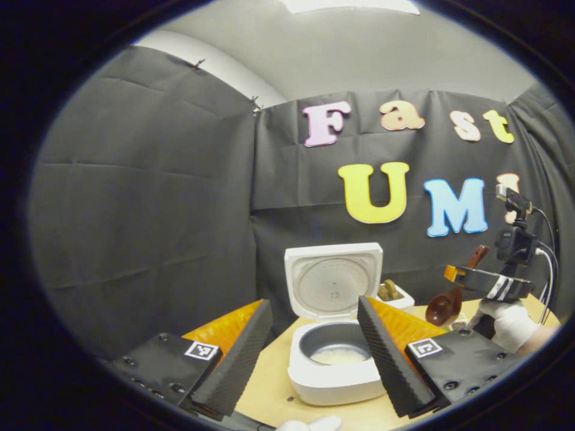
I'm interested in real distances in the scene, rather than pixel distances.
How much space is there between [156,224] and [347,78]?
9.832ft

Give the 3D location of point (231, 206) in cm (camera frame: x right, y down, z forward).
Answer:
(-30.8, -5.7, 101.5)

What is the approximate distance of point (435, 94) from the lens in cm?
66.2

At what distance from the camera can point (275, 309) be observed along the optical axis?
3.434ft

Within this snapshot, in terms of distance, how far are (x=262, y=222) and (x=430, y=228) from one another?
916 mm

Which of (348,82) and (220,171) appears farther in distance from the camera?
(348,82)

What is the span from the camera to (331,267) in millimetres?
464

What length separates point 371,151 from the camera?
2.893 feet

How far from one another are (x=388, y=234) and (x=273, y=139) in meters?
0.96

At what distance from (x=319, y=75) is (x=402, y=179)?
8.285 feet

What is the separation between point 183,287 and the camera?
66.8 centimetres

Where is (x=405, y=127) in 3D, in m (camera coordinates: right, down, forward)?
(0.622, -0.554, 0.794)

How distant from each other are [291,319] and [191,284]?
0.65 meters

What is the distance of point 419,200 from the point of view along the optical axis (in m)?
0.76

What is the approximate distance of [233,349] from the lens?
0.244ft

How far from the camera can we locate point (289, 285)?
483mm

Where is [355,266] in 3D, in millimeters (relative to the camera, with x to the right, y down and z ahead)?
(172, 149, 453)

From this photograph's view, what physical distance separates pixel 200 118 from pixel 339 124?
78.4 cm

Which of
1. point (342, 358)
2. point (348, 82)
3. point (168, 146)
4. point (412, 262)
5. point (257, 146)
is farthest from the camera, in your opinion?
point (348, 82)

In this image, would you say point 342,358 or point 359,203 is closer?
point 342,358

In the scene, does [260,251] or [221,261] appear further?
[260,251]

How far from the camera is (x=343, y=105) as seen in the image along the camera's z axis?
0.98 meters

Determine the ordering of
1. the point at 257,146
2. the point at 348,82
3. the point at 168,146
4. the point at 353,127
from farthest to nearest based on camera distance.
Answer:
1. the point at 348,82
2. the point at 257,146
3. the point at 353,127
4. the point at 168,146
